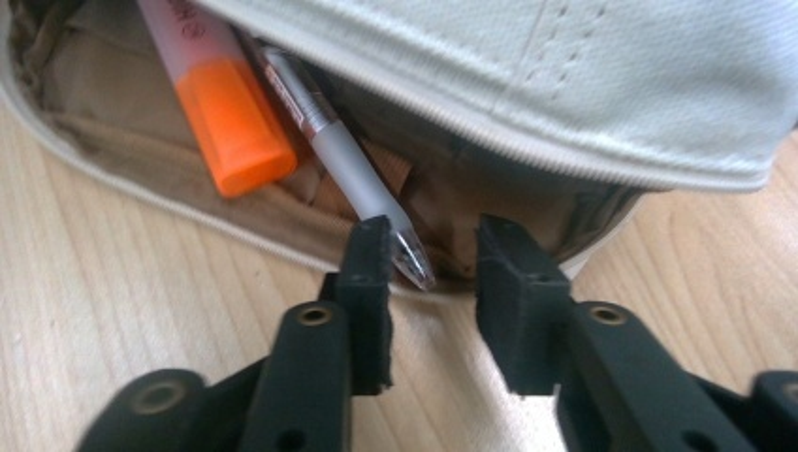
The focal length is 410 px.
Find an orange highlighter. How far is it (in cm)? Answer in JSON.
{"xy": [241, 138], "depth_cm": 12.0}
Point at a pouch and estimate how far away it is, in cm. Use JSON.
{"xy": [533, 110], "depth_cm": 7.1}
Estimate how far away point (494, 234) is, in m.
0.090
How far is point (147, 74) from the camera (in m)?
0.152
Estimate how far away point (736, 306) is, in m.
0.125
